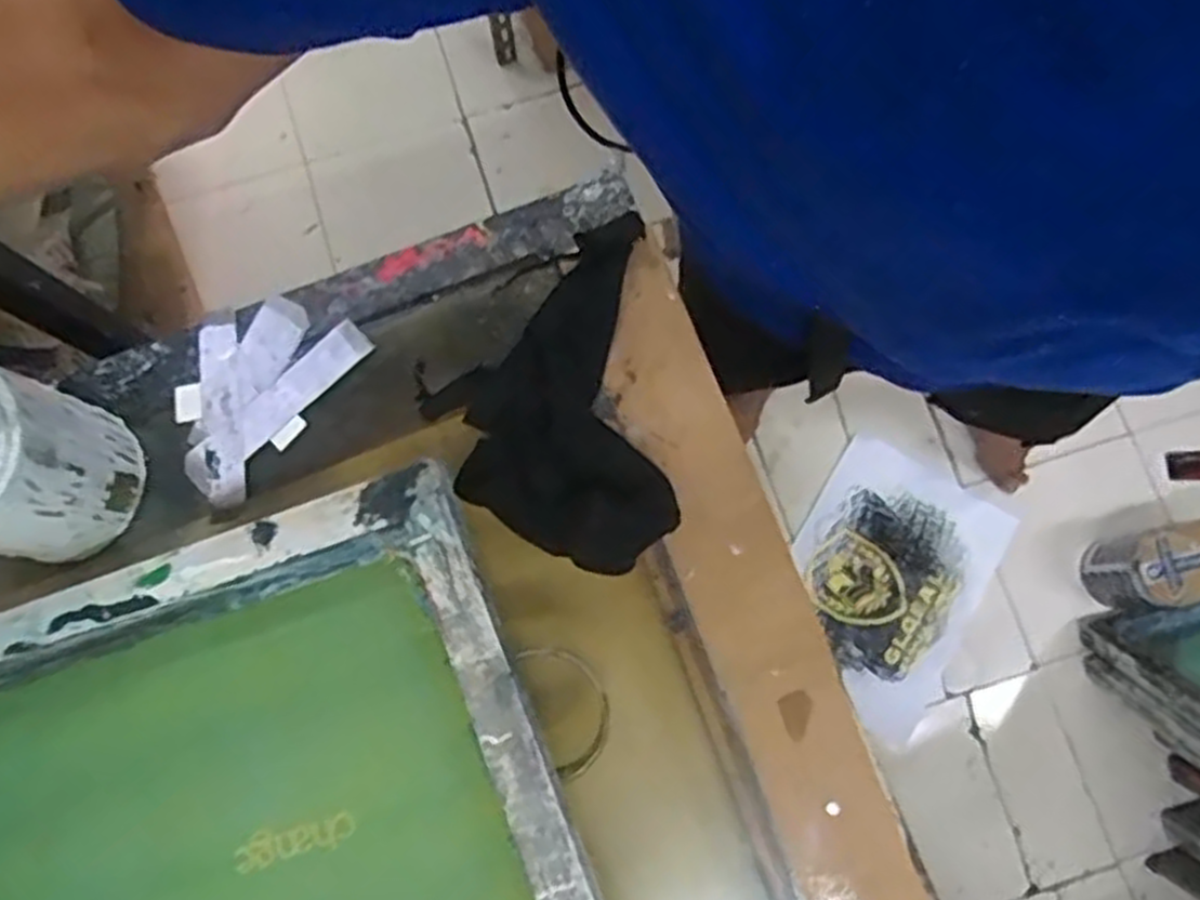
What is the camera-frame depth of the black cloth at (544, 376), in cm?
59.5
